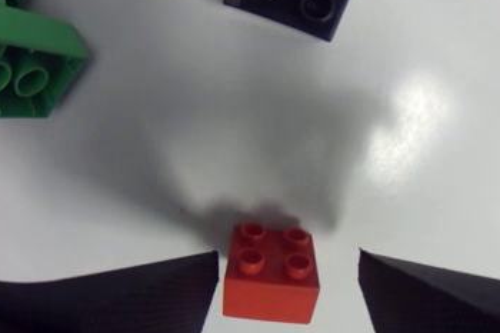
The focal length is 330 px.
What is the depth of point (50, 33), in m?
0.075
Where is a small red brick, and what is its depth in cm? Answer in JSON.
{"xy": [273, 273], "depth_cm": 10.3}
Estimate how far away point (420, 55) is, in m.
0.100
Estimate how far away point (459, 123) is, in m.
0.111
